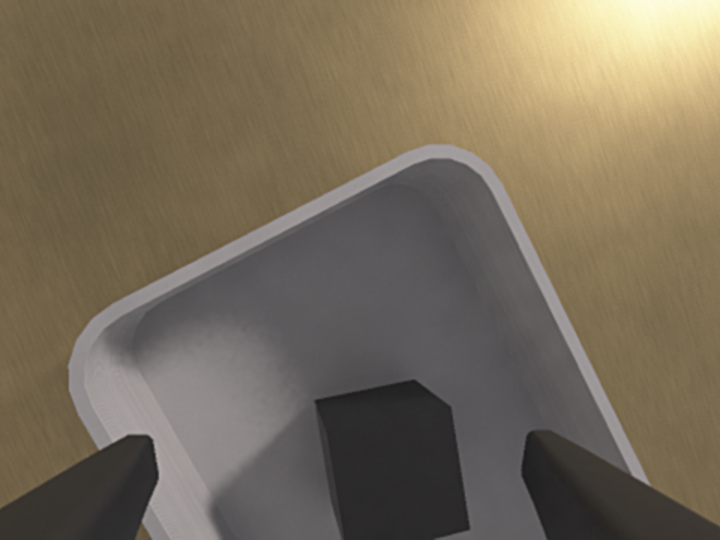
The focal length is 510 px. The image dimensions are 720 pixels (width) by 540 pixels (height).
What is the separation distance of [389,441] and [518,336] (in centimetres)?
7.4

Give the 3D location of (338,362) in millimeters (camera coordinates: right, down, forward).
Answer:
(-9, 40, 219)

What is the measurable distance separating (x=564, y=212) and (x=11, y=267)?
23.8 cm

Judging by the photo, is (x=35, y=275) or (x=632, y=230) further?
(x=632, y=230)

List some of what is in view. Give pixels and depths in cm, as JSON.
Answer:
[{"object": "cube", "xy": [392, 464], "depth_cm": 17.7}, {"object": "bin", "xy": [341, 329], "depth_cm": 21.9}]

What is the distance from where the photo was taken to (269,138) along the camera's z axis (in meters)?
0.22

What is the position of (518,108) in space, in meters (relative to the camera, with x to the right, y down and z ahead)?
(0.073, -0.074, 0.237)

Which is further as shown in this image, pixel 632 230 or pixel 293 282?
pixel 632 230

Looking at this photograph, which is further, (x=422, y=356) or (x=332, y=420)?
(x=422, y=356)

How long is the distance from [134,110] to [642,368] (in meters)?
0.26

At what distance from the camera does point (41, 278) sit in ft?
0.66

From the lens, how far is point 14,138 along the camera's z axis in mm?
198

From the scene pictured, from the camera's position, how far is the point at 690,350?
0.25m

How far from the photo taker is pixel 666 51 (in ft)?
0.82

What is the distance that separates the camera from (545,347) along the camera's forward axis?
19.5cm

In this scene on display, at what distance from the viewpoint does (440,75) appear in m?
0.23

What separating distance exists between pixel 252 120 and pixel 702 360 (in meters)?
0.24

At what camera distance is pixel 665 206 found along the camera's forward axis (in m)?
0.25
